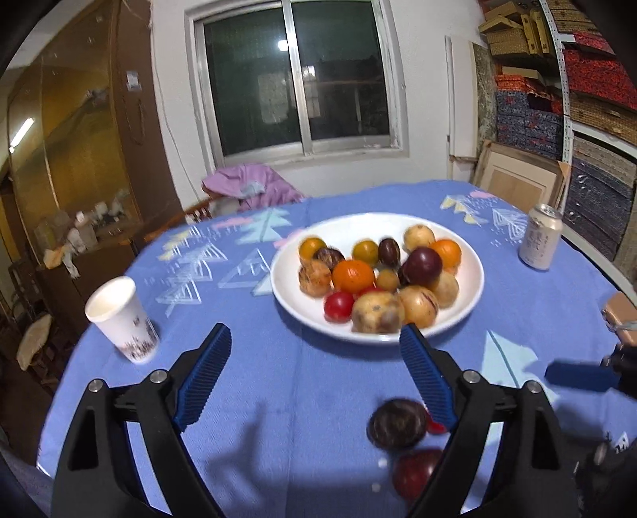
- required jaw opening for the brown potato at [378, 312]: 4 centimeters.
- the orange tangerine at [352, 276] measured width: 5 centimeters.
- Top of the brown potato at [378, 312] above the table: 5 centimeters.
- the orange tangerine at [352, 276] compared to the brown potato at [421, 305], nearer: The brown potato.
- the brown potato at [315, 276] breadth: 4 centimeters.
